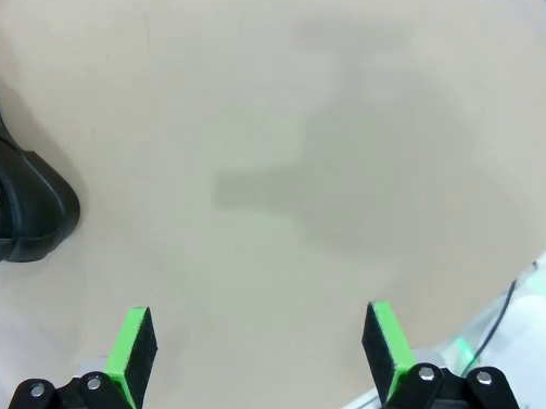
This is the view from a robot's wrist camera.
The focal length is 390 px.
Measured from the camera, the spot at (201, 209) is 31 centimeters away.
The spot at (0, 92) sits 29 centimeters from the camera.
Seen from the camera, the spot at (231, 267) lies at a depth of 32 centimeters.
